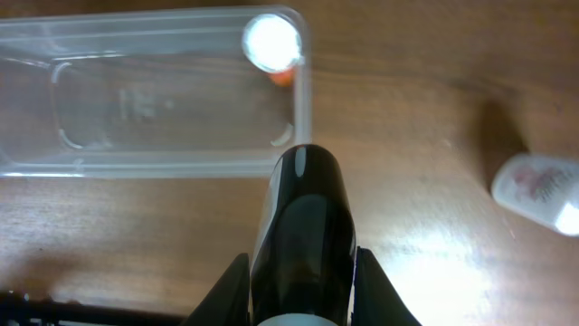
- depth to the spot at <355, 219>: 0.352 m
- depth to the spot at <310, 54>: 0.322 m
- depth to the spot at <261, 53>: 0.194 m
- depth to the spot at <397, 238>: 0.352 m
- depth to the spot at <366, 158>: 0.340 m
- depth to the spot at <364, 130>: 0.335 m
